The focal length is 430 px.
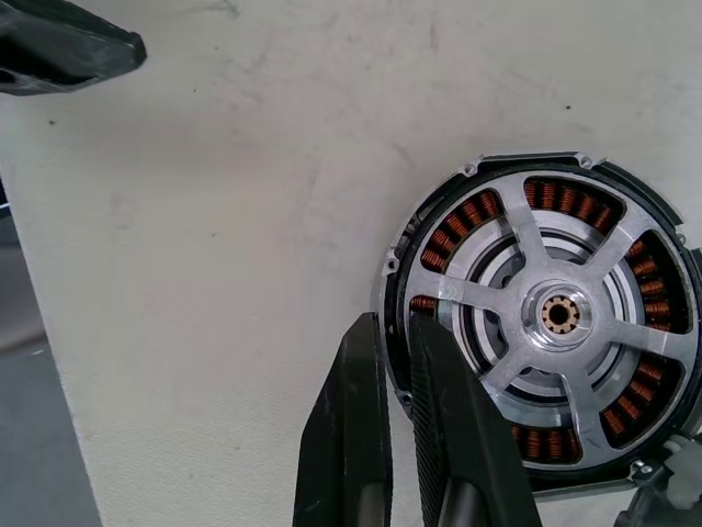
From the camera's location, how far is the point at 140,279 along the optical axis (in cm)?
15.1

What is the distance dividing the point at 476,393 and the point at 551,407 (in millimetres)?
54

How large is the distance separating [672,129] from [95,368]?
229mm

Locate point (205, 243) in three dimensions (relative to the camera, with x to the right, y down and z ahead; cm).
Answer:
(-5.0, -0.6, 15.1)

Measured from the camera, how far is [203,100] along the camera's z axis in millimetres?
158

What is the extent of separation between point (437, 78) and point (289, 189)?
70mm

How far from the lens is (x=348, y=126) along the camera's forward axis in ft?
0.518

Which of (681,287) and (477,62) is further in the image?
(477,62)

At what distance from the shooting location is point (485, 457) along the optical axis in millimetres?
61

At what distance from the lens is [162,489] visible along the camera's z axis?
5.47 inches

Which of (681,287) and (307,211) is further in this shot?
(307,211)

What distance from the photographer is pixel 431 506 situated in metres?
0.067

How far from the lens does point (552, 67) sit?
0.165m

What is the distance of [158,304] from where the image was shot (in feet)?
0.489

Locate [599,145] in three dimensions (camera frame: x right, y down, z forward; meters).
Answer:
(0.095, -0.043, 0.161)

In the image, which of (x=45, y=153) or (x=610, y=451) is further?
(x=45, y=153)

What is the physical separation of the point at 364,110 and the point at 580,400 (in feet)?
0.383

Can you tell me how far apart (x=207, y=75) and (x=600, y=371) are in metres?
0.161

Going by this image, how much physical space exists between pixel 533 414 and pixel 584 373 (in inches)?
0.67

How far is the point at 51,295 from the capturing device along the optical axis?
15.0cm

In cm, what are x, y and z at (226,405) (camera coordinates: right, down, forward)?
(-4.0, 4.9, 14.4)
